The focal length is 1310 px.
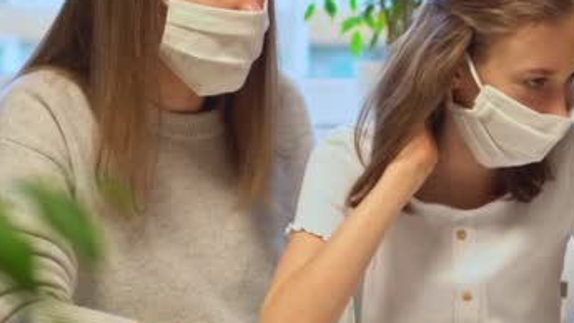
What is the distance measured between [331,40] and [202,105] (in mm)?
968

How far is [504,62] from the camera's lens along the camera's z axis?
5.29 feet

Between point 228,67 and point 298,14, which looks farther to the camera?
point 298,14

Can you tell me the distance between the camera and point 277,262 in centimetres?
178

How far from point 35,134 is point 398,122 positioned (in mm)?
445

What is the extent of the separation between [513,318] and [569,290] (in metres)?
0.12

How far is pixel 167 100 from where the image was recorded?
171 centimetres

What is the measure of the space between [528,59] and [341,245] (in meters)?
0.32

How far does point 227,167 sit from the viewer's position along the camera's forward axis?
1.75m

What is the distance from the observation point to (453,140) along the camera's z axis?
1715 mm

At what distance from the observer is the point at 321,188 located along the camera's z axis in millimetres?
1653

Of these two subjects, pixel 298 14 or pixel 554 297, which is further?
pixel 298 14

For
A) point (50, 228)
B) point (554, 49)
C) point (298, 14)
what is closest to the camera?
point (50, 228)

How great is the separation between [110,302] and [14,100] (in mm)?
275

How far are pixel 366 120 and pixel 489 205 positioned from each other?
0.64 ft

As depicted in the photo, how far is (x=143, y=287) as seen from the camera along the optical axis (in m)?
1.65

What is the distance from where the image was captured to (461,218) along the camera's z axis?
170cm

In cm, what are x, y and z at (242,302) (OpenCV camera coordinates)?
(-6, 18, 173)

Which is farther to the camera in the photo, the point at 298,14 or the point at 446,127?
the point at 298,14

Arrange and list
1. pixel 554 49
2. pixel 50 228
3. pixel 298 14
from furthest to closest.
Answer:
pixel 298 14
pixel 554 49
pixel 50 228

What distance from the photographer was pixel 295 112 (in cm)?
185

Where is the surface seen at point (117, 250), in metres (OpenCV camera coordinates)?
(-0.21, 0.11, 1.63)

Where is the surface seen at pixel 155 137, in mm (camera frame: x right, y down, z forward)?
(-168, -31, 1691)
